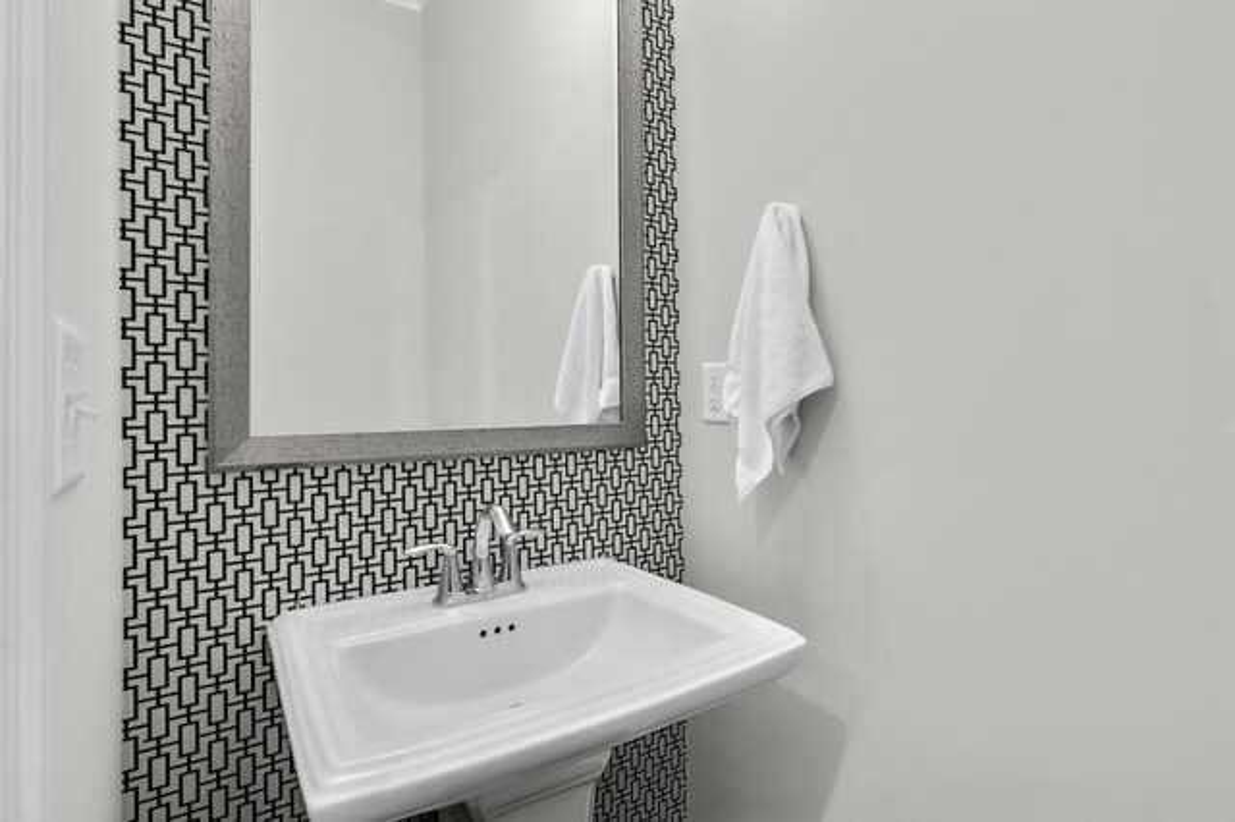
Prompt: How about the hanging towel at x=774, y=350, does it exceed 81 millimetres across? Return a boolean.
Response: True

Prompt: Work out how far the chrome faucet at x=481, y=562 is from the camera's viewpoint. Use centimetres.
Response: 115.5 centimetres or so.

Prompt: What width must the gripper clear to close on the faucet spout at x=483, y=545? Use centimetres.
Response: About 4.2 centimetres.

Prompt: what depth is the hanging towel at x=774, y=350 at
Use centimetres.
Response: The hanging towel at x=774, y=350 sits about 114.7 centimetres away.

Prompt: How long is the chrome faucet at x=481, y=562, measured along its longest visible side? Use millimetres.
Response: close to 185 millimetres

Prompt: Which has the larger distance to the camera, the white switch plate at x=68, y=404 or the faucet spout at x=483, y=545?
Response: The faucet spout is more distant.

